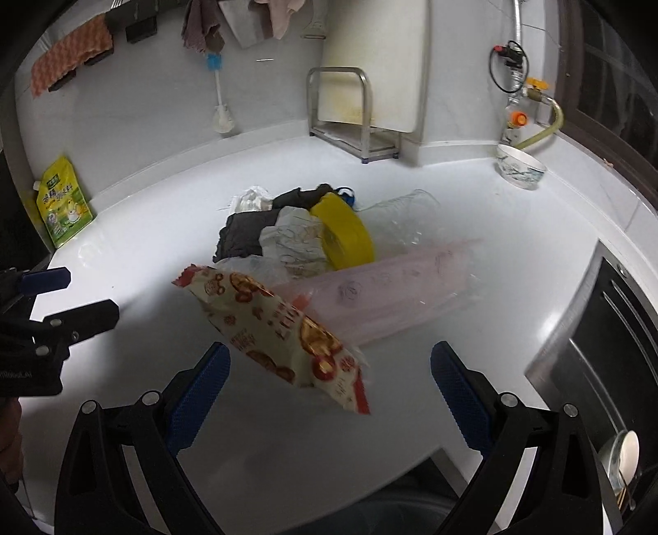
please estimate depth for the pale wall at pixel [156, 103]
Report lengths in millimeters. Roughly 312 millimeters
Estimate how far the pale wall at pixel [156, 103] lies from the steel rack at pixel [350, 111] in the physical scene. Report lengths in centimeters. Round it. Roughly 38 centimeters
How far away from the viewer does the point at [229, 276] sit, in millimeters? Roughly 117 millimeters
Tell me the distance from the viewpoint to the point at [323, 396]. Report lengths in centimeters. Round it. Roughly 16 centimeters
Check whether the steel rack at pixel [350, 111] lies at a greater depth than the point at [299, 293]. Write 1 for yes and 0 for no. 1
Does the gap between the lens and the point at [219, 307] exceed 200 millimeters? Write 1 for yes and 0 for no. 0
